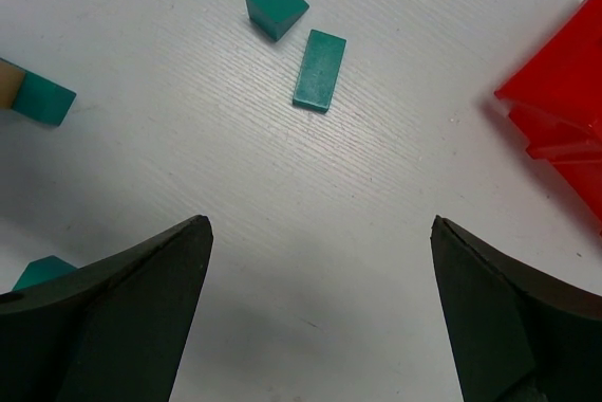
- To tow the tan block at (x=13, y=76) closer to the centre of the photo, which side of it should the rope be tied to, right or left?
- right
- Would a person facing the camera need to reach to their left to get the tan block at (x=13, y=76)?
- no
- If you crop this photo a little at a time from the bottom edge, which of the teal-green block at (x=43, y=101) or the teal block at (x=276, y=5) gets cut off first?
- the teal-green block
